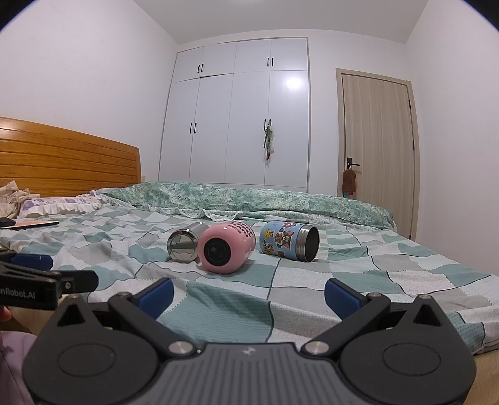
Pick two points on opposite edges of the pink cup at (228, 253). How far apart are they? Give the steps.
Real size ≈ 7.6 cm
Opposite edges: (220, 223), (233, 271)
Size in the image = √((233 − 220)² + (271 − 223)²) = 50 px
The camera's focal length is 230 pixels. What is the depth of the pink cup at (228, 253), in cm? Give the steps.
Distance from the camera = focal length × real size / size in the image = 230 × 7.6 / 50 = 35.0 cm
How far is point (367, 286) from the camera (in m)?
0.301
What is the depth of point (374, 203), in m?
2.044
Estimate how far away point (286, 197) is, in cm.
113.9
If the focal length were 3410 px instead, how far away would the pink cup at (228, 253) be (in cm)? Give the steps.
Distance from the camera = focal length × real size / size in the image = 3410 × 7.6 / 50 = 518.3 cm
